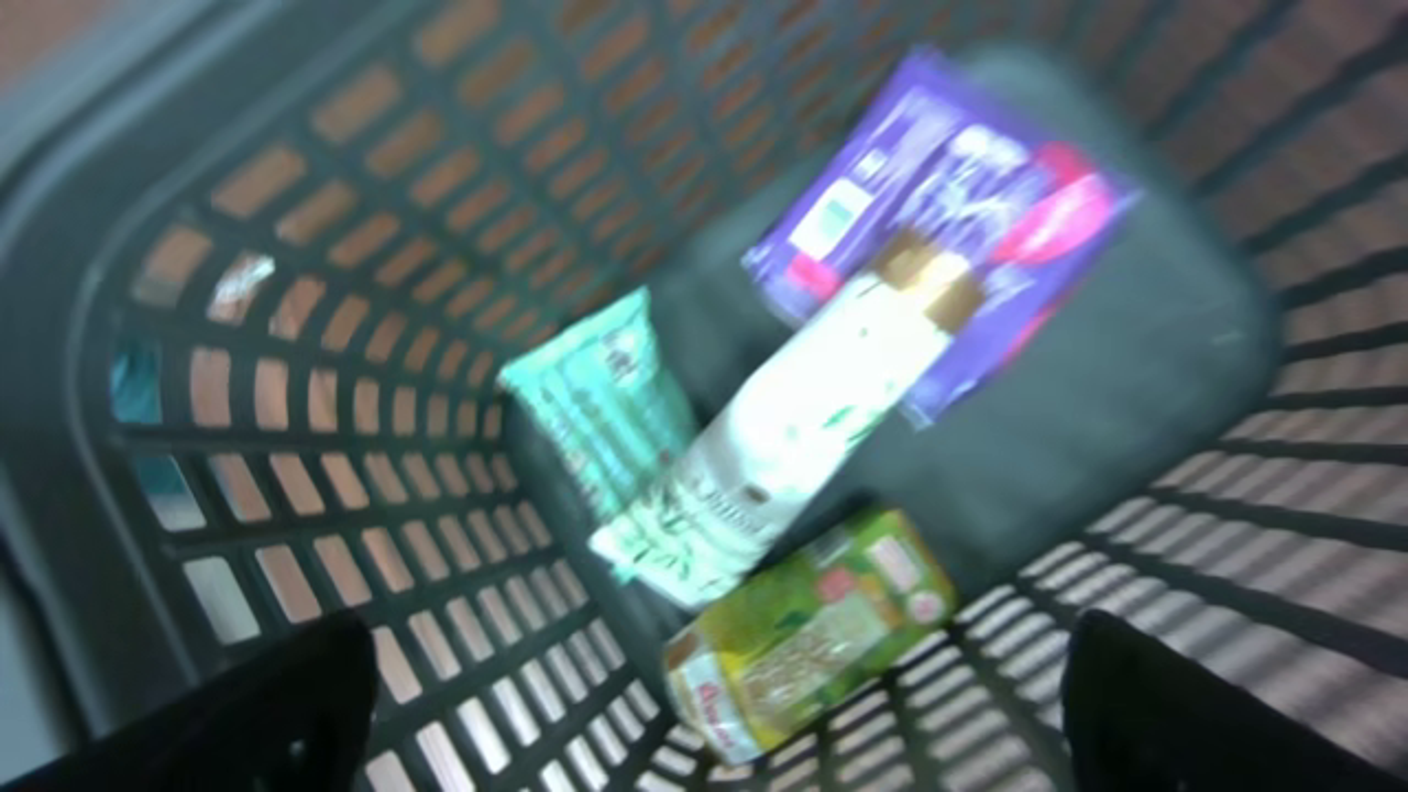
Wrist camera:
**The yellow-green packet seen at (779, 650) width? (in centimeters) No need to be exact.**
~6 cm

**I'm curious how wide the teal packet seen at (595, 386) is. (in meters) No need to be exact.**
~0.07 m

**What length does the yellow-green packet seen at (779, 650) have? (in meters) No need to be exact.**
~0.13 m

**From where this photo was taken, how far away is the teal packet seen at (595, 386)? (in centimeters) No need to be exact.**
~36 cm

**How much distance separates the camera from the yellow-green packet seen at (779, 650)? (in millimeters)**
~317 mm

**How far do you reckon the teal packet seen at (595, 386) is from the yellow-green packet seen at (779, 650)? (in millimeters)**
~155 mm

